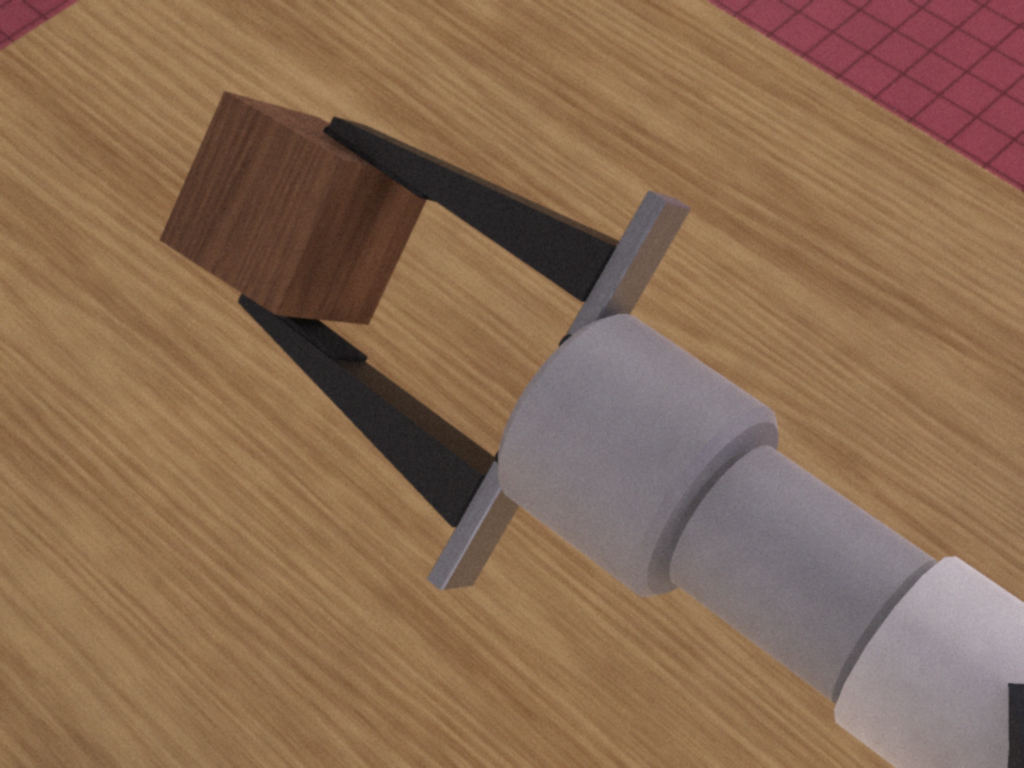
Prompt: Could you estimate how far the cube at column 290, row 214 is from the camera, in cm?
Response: Depth: 50.3 centimetres.

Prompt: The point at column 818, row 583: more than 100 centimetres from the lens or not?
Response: no

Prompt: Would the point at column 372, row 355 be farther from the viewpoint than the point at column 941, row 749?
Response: yes

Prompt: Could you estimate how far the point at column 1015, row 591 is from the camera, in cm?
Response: 55.5 centimetres from the camera.

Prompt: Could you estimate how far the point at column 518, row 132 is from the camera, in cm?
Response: I'd say 67.5 centimetres.

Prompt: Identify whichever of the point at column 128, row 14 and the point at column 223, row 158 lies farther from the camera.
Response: The more distant is the point at column 128, row 14.

